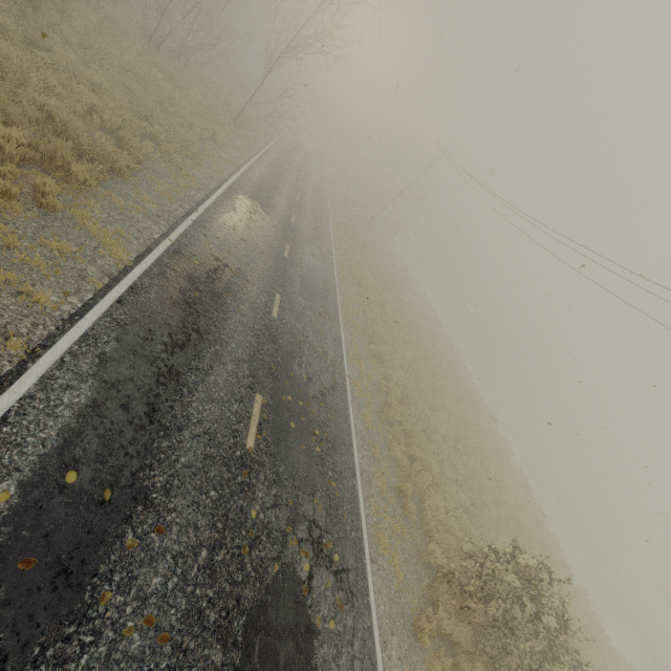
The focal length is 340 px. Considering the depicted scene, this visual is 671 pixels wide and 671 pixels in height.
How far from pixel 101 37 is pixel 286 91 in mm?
11760

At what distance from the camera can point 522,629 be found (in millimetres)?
8977

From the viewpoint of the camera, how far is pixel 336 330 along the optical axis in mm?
14305

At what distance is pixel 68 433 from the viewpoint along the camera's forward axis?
462cm

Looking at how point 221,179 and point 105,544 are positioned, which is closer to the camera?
point 105,544

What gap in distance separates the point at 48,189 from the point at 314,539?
29.1 feet

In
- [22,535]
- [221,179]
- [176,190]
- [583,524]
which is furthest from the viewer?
[583,524]

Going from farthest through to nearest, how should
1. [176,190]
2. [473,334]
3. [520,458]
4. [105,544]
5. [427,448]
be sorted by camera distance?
[473,334], [520,458], [427,448], [176,190], [105,544]

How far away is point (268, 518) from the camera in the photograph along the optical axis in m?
6.11

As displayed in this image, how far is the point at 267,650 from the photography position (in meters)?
4.78

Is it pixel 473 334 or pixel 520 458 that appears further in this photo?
pixel 473 334

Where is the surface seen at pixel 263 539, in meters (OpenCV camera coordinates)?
(-1.24, 3.51, 5.77)

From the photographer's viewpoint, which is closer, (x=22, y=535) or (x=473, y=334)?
(x=22, y=535)

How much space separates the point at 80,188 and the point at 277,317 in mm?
5839

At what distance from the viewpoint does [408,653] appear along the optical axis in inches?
276

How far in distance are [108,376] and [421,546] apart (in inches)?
367

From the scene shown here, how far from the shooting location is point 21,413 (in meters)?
4.39

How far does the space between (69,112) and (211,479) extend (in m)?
10.5

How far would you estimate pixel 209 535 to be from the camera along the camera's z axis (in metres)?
5.13

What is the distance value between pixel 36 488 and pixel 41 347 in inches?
86.4

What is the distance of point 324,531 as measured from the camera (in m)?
6.98

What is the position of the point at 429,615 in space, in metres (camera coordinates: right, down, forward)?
(2.23, 6.66, 7.97)
